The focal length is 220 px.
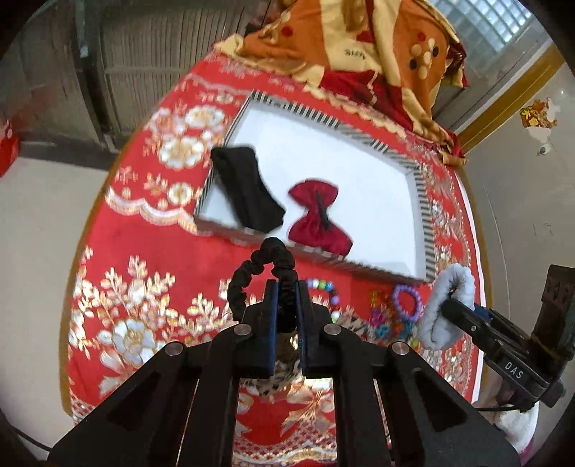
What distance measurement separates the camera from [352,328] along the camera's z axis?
218mm

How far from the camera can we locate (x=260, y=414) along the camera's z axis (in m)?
0.18

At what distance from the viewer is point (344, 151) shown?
0.34 metres

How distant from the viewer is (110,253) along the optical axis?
18.4 cm

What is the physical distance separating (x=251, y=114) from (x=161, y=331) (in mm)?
321

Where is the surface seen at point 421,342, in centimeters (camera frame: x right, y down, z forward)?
(12.5, 9.9, 15.8)

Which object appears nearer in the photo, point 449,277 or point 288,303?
point 288,303

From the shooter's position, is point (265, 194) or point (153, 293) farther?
point (265, 194)

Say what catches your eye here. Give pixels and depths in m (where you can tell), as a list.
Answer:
- black folded band (248,190)
- dark red bow (320,219): 0.258 m
- black scrunchie (252,273)

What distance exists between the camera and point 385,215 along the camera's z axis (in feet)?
1.06

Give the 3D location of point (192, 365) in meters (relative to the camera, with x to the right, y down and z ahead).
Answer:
(-0.032, 0.046, 0.063)

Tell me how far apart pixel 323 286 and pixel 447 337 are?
0.484ft

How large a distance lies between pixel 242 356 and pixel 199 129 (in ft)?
1.00

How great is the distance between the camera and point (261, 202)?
22.9cm

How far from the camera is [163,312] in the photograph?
18.9cm

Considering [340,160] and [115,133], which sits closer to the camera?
[340,160]

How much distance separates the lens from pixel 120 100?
70.6 centimetres

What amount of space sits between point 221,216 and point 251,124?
0.525ft
